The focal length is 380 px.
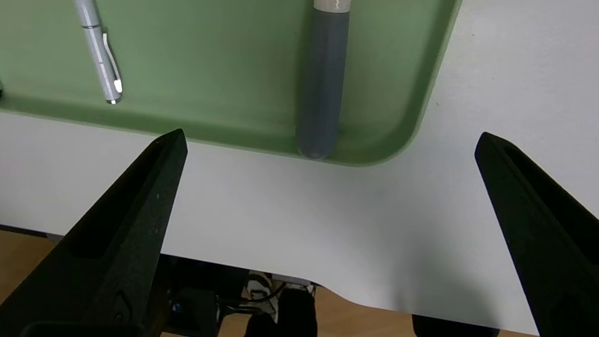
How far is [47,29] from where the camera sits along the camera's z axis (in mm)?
211

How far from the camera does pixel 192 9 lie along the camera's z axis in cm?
19.6

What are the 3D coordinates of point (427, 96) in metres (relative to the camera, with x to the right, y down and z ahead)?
(0.069, -0.039, 0.204)

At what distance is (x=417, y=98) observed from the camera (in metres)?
0.211

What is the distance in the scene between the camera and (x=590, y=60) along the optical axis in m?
0.193

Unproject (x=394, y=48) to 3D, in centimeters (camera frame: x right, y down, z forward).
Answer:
(5.0, -6.3, 19.8)

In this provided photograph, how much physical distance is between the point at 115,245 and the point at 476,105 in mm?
200

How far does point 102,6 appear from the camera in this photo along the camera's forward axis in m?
0.200

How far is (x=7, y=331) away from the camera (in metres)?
0.062

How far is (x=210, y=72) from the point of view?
21.5 cm

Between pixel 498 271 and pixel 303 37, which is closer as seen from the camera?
pixel 303 37

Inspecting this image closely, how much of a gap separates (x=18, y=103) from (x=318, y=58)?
196mm

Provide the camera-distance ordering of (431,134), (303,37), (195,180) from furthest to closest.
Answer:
(195,180), (431,134), (303,37)

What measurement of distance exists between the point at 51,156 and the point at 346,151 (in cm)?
21.3

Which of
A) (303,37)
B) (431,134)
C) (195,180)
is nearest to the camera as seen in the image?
(303,37)

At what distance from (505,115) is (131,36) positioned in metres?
0.215

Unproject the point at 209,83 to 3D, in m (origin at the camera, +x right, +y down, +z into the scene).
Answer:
(-0.052, -0.049, 0.219)

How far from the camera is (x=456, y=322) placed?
0.340 m

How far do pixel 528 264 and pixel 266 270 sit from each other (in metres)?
0.251

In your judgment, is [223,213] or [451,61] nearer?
[451,61]

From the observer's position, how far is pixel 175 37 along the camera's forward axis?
0.206 metres

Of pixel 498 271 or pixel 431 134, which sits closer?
pixel 431 134

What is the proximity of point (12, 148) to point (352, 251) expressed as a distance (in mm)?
263
